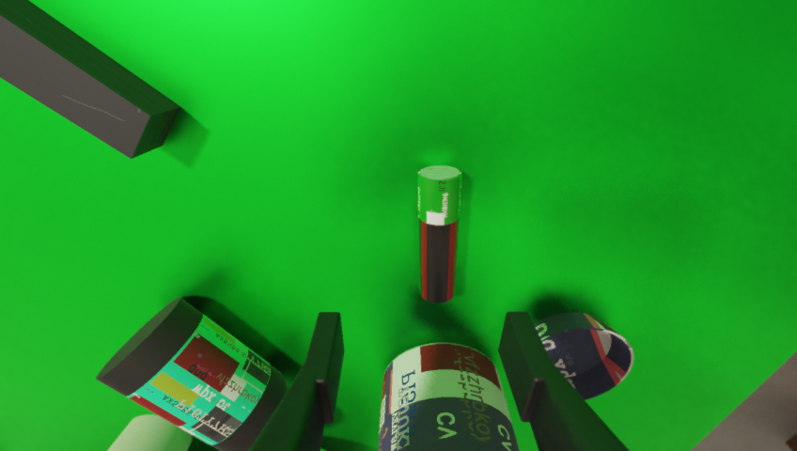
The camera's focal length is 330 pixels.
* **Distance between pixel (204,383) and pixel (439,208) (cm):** 14.5 cm
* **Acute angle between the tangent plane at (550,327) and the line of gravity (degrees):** 15 deg
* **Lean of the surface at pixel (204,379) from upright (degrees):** 34 deg
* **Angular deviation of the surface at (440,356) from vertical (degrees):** 0 deg
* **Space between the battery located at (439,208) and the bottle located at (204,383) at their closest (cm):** 10.2 cm
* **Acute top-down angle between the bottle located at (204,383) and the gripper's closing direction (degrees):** 53 deg
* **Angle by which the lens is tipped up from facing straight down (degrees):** 29 deg
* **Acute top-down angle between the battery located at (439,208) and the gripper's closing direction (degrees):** 87 deg
